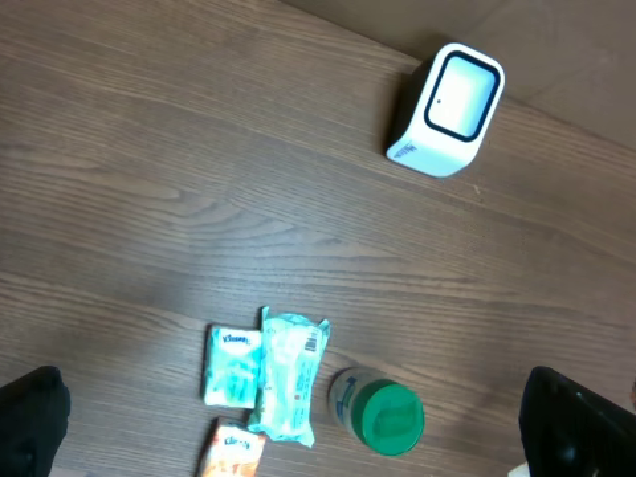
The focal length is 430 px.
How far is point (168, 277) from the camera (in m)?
0.44
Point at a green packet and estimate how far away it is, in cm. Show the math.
Location: (235, 345)
Edge pixels: (229, 405), (236, 329)
Span in the image = √((236 - 229)² + (405 - 329)²) = 76 px
Actual span ≈ 7.4 cm
Depth = focal length × actual span / span in the image = 430 × 7.4 / 76 = 41.9 cm
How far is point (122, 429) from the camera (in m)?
0.41
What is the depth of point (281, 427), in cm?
42.1
